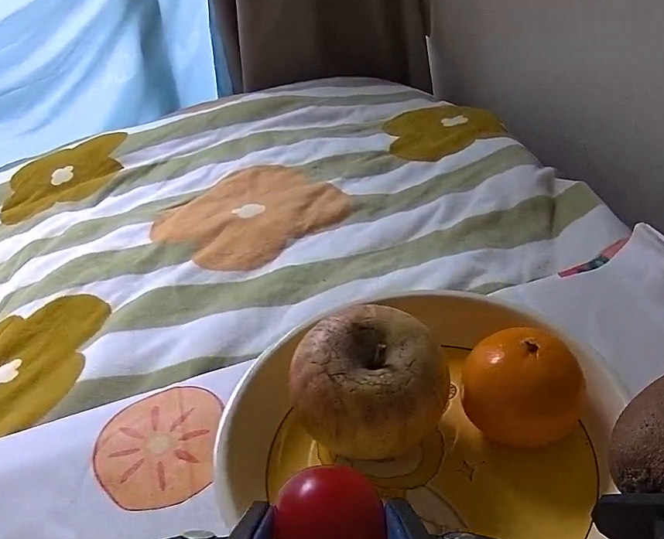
Input: Estimate depth: the spot at pixel (x=8, y=441).
Output: Around 30.7 cm.
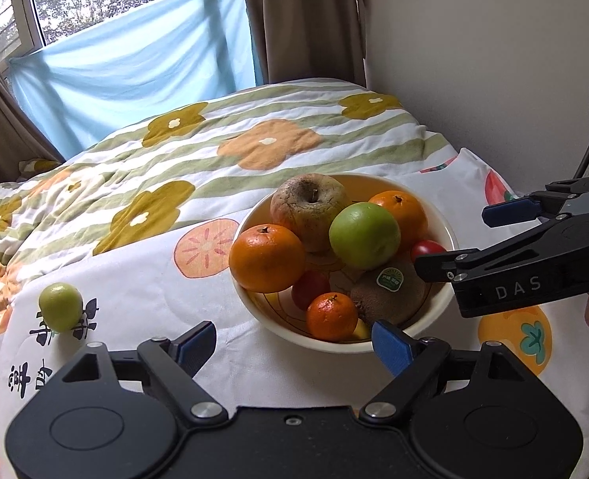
Input: Estimate depth: the spot at pixel (x=508, y=385).
Output: Around 5.8 cm.
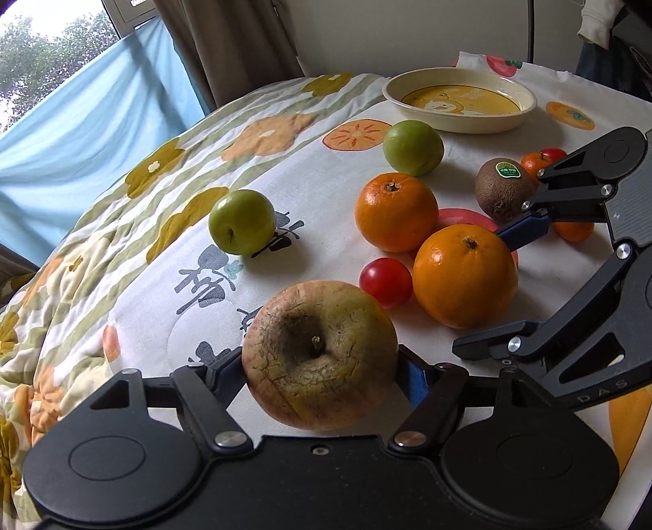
Input: Estimate depth: the spot at pixel (x=511, y=215).
Output: Around 18.2 cm.
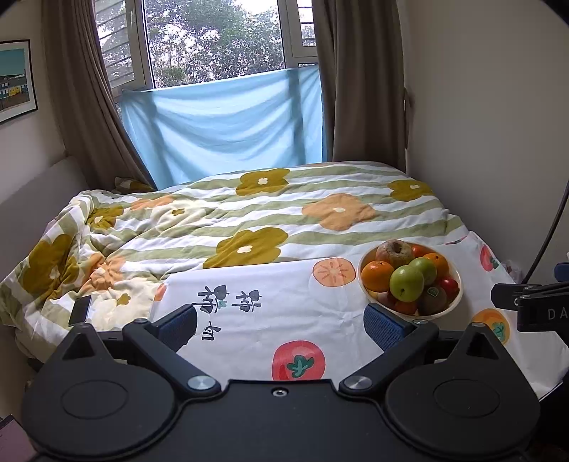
Input: Estimate depth: the spot at pixel (x=419, y=39).
Output: Around 93.7 cm.
